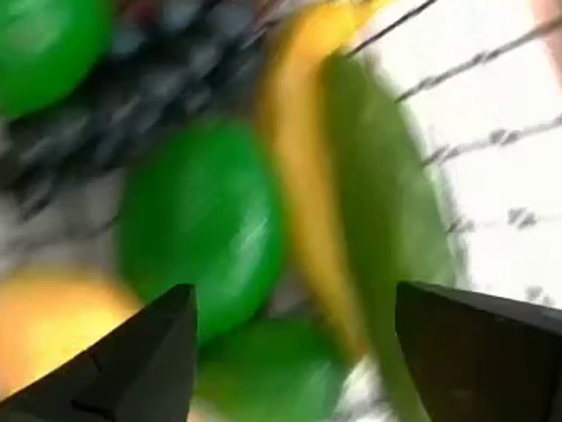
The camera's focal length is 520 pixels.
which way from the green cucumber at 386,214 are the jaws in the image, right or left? left
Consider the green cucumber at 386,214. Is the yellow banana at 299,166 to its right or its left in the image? left
